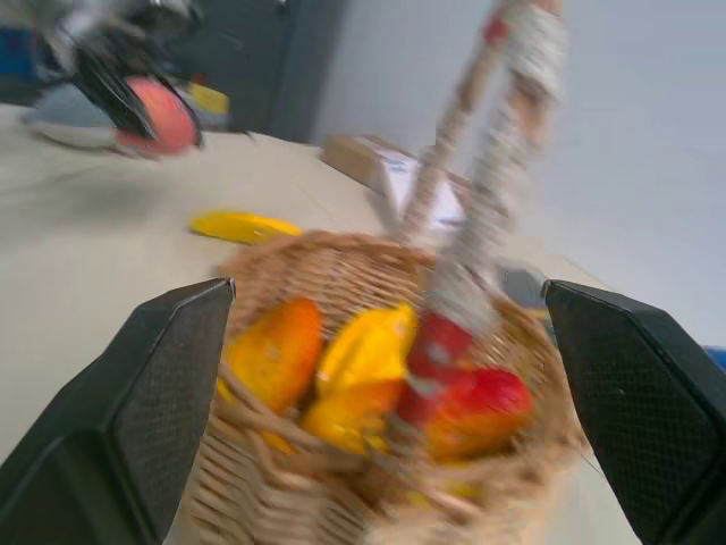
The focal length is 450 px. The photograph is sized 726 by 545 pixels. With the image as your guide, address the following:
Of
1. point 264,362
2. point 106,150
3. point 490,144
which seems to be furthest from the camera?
point 106,150

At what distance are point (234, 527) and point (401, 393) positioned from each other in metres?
0.087

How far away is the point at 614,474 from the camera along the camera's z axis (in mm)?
73

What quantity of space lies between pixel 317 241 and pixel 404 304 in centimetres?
7.5

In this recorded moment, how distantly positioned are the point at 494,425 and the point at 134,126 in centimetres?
29.1

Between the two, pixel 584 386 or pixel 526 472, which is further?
pixel 526 472

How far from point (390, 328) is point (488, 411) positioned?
0.269 ft

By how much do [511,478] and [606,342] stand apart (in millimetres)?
97

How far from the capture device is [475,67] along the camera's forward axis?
0.233m

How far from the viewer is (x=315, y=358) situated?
0.266 meters

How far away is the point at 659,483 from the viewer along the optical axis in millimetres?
63

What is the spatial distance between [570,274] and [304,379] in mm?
562

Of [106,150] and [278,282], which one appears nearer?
[278,282]

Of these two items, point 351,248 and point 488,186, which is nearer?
point 488,186

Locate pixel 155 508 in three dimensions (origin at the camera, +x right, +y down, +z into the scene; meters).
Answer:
(-0.029, 0.034, 0.063)

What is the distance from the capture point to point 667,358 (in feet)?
0.206

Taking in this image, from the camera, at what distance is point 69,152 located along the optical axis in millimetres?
534

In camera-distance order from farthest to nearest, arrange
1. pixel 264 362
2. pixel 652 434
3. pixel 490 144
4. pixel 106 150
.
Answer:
pixel 106 150 > pixel 264 362 > pixel 490 144 > pixel 652 434

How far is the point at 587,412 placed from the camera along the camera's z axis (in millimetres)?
82

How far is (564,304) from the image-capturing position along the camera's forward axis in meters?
0.093

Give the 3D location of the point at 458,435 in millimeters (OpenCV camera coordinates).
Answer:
(51, 83, 224)

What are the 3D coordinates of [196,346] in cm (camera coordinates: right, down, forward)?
(-2.8, 1.3, 7.8)

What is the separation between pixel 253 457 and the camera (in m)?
0.147
